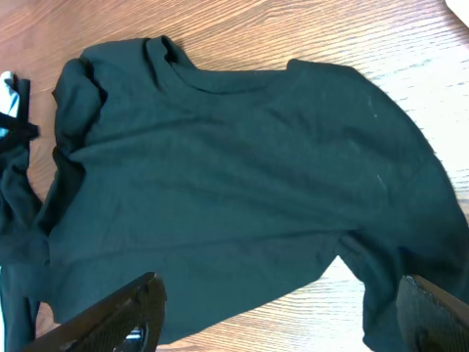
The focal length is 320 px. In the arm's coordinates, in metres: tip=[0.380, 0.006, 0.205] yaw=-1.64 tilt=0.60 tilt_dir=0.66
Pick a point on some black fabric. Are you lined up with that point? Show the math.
Black fabric: at (240, 175)
Where the gripper would land, going straight down: (377, 215)
Offset right in the image ≈ -0.147 m
Offset up in the image ≈ 0.035 m
Image right, in the arm's axes = (cos(yaw), sin(yaw)) = (cos(-1.64), sin(-1.64)) = (-0.069, -0.998)
Image up, in the arm's axes = (-sin(yaw), cos(yaw)) = (0.998, -0.069)
Move = offset right × image right + offset up × image up = -0.147 × (-0.069, -0.998) + 0.035 × (0.998, -0.069) = (0.045, 0.144) m
Target = tip + move = (0.380, 0.006) + (0.045, 0.144) = (0.425, 0.150) m
Length of the move = √(0.045² + 0.144²) = 0.151 m
Lined up (within 0.02 m)? 0.151 ≥ 0.02, so no
